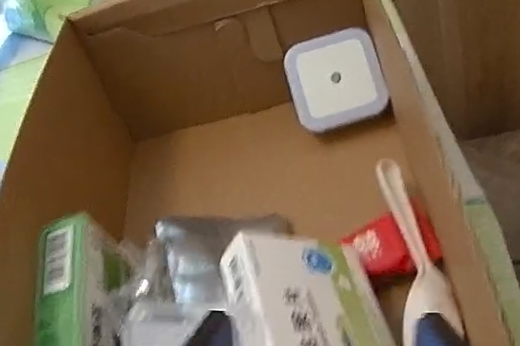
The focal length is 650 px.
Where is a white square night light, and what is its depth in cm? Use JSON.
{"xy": [336, 81], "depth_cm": 46.3}
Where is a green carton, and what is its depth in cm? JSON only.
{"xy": [73, 275], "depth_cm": 31.8}
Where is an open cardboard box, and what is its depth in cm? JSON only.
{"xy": [44, 138], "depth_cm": 38.1}
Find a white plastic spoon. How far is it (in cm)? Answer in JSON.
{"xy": [416, 258], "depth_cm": 35.8}
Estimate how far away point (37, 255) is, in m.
0.335
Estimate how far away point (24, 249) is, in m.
0.327
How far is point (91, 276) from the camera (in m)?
0.329
